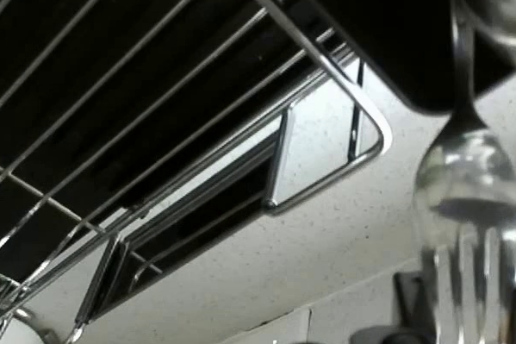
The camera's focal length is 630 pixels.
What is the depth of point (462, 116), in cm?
14.5
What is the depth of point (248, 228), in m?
0.507
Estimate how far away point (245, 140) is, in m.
0.328
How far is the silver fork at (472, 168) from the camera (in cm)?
14.7
